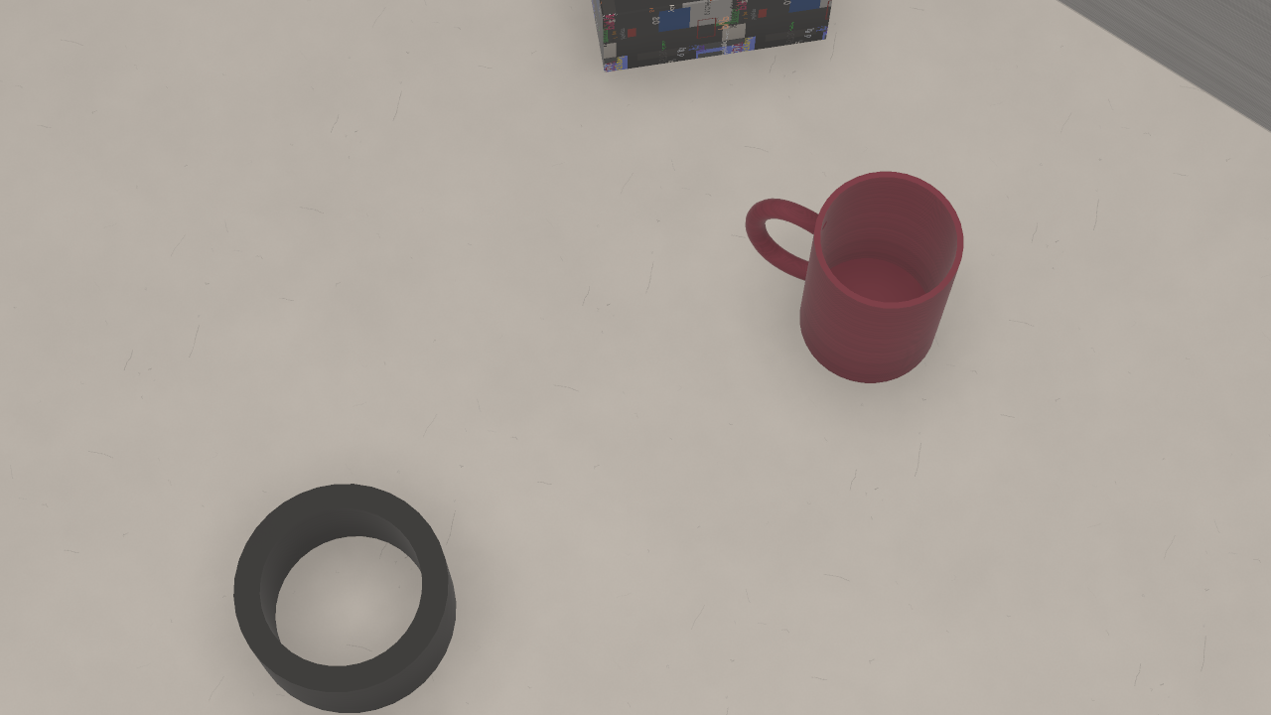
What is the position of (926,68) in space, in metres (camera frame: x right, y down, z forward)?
(0.156, -0.155, 1.190)

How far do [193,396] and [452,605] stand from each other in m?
0.18

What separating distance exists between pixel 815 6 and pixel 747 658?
34.1 centimetres

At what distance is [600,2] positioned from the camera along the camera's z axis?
1.14m

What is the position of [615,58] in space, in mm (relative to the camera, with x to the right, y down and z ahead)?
(-11, -158, 1176)

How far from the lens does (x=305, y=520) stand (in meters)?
1.06

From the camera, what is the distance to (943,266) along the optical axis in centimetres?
108.7

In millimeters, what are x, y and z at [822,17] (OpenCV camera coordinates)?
(99, -179, 1172)

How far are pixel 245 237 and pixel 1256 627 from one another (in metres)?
0.55

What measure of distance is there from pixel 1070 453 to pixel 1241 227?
157 mm

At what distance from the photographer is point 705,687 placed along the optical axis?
3.521 feet

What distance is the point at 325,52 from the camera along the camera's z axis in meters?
1.19

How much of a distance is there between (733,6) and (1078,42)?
195mm

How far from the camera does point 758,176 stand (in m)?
1.17

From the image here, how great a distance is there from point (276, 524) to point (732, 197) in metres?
0.30

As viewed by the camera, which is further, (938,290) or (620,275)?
(620,275)

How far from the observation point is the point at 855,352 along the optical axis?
42.95 inches

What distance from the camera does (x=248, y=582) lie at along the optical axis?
104.2 cm

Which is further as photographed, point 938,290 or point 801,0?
point 801,0

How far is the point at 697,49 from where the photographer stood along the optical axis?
1182 millimetres
